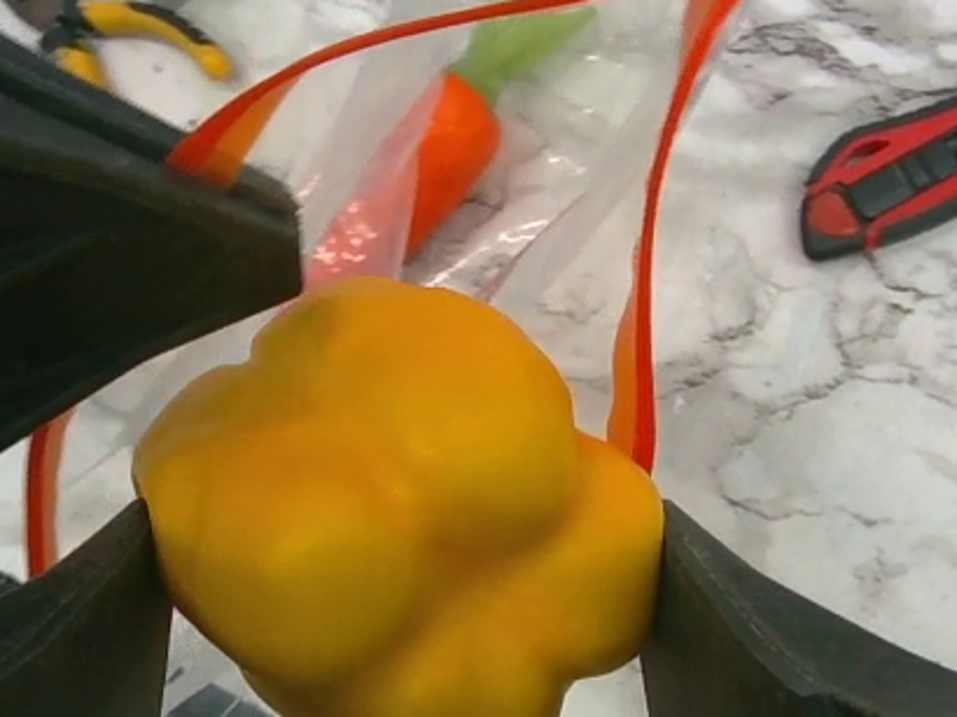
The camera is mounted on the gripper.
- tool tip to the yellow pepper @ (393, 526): 4 centimeters
